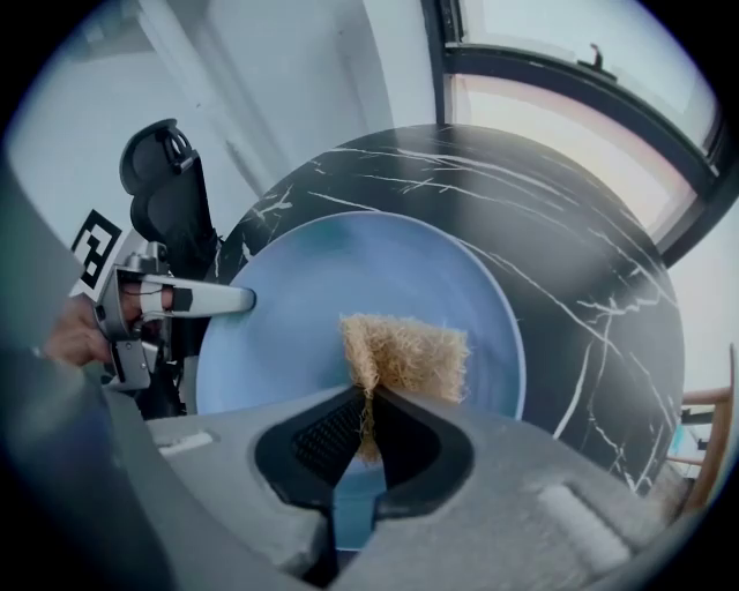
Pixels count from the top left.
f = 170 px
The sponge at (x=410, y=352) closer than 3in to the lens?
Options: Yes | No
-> No
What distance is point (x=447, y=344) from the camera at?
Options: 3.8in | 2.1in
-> 3.8in
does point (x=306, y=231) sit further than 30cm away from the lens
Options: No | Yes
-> No
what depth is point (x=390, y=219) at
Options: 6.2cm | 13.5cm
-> 13.5cm
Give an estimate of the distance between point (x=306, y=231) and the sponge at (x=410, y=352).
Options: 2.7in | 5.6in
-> 5.6in
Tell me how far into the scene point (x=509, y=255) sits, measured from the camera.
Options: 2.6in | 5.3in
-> 5.3in
